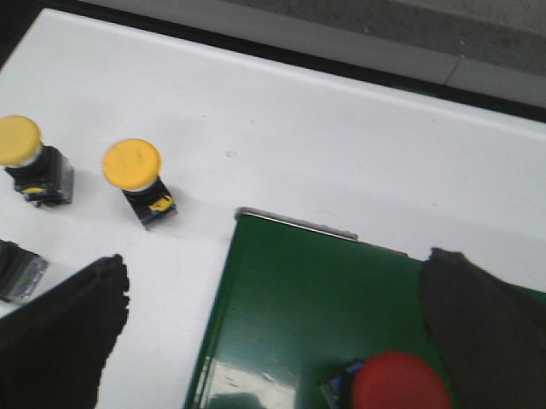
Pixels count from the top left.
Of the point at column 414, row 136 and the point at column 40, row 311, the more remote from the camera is the point at column 414, row 136.
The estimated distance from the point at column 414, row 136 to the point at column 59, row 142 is 12.5 inches.
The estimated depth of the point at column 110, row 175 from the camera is 10.7 inches.
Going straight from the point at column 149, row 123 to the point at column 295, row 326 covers 9.2 inches.
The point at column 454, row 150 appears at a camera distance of 15.2 inches.
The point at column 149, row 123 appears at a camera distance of 15.0 inches.
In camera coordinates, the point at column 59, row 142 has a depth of 14.5 inches.
